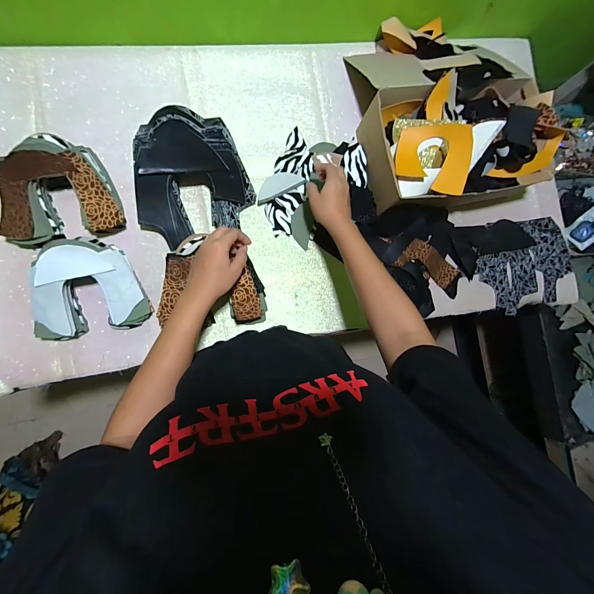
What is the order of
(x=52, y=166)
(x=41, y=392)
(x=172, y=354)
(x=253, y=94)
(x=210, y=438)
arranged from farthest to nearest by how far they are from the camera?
(x=41, y=392) → (x=253, y=94) → (x=52, y=166) → (x=172, y=354) → (x=210, y=438)

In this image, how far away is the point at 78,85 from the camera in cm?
55.1

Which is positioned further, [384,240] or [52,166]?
[384,240]

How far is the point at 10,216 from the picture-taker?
0.479 metres

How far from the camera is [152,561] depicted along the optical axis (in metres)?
0.165

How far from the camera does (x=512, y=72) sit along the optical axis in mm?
557

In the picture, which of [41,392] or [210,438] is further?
[41,392]

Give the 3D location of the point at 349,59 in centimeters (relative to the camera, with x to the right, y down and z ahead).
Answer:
(11.0, -49.4, 62.0)

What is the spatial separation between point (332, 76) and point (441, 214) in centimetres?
36.8

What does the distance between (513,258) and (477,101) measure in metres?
0.324

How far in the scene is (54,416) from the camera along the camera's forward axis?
1150 millimetres

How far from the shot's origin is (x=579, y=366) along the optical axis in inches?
30.31

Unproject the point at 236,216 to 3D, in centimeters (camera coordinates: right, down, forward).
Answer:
(-11.3, -14.9, 55.7)

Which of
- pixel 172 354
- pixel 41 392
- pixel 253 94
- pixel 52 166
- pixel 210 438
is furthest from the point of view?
pixel 41 392

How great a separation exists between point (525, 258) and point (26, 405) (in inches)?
64.80

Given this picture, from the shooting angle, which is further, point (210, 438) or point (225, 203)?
point (225, 203)

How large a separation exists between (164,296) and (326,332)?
30.0 centimetres

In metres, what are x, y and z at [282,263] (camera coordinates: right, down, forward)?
(-0.028, -0.066, 0.587)

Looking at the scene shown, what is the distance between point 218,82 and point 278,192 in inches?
9.69

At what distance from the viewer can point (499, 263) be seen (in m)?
0.639

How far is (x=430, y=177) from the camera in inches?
20.54

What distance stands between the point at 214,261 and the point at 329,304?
25.8 cm

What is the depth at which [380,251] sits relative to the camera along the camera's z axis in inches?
23.64
